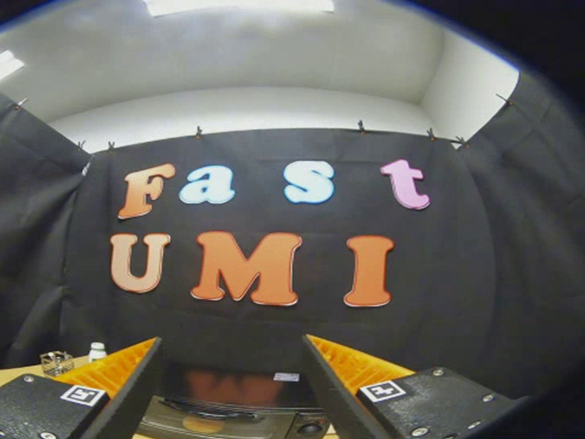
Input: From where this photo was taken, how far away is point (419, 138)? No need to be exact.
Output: approx. 124 centimeters
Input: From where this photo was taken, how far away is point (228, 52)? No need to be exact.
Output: approx. 170 centimeters
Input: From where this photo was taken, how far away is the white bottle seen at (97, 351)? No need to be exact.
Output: approx. 50 centimeters
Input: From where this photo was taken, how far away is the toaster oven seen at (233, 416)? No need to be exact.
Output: approx. 34 centimeters
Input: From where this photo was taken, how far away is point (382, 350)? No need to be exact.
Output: approx. 87 centimeters
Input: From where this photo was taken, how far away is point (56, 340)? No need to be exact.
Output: approx. 77 centimeters
